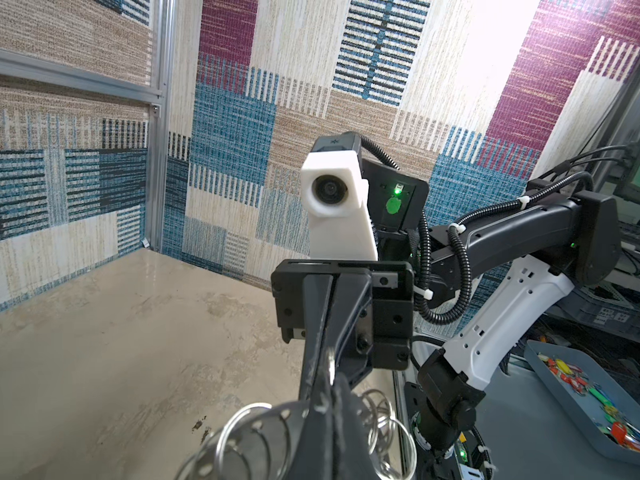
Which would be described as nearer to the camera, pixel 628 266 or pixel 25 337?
pixel 25 337

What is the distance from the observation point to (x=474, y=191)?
634 mm

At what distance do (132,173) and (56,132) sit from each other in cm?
19.3

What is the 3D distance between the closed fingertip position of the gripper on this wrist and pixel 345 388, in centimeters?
1.3

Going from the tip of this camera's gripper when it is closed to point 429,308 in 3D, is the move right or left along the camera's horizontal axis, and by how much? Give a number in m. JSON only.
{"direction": "right", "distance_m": 0.110}

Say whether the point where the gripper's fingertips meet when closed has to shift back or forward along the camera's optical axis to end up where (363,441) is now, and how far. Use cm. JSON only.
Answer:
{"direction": "back", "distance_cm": 2.9}

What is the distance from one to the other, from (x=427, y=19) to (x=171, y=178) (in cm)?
73.0

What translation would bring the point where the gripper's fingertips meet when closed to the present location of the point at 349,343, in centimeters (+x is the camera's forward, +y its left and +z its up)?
(8.1, -1.7, -1.5)

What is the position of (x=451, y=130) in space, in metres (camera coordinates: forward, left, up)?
(0.601, -0.303, 0.236)

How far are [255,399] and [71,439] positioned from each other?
0.748 ft

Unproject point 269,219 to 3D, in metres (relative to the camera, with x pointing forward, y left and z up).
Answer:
(0.751, 0.140, 0.055)

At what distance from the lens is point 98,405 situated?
39.6 cm

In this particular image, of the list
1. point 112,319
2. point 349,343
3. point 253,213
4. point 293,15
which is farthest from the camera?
point 253,213

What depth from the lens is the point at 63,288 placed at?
1.865ft

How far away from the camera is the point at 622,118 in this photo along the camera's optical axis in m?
0.52

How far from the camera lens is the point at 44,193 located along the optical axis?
1.727 ft

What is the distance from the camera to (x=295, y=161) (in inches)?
27.03

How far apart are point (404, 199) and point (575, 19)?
621 mm

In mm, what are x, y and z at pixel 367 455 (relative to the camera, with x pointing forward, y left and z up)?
(63, -11, -46)

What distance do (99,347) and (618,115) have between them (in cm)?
107.4

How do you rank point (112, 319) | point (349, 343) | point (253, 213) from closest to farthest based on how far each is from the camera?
point (349, 343) → point (112, 319) → point (253, 213)

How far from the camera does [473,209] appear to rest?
646 millimetres

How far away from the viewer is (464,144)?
0.60 metres

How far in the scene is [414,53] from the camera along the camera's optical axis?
56.6 centimetres

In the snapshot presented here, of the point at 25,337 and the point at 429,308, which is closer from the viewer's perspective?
the point at 429,308

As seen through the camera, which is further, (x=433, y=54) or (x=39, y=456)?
(x=433, y=54)

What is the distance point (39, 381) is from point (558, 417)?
96.9 centimetres
